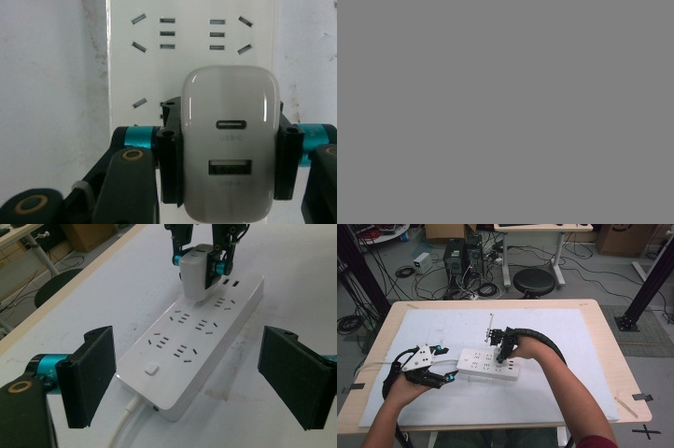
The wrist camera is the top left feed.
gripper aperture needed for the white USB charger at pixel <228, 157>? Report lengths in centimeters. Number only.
2.6

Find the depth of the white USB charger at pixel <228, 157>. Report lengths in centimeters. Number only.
6.7

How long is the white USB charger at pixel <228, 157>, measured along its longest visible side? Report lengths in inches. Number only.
1.8

